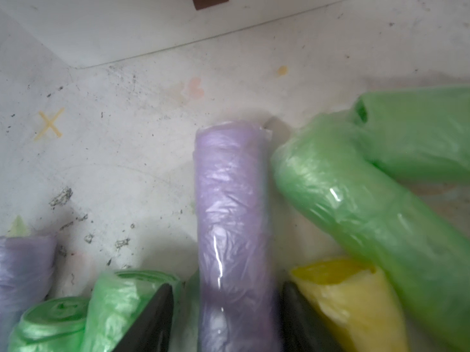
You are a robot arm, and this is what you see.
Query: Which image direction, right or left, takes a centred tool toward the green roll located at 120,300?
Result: left
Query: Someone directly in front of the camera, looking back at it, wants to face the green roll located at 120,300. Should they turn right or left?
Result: right
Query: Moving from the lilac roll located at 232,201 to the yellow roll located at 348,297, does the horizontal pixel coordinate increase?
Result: yes
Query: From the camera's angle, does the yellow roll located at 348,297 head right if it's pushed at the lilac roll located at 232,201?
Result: no
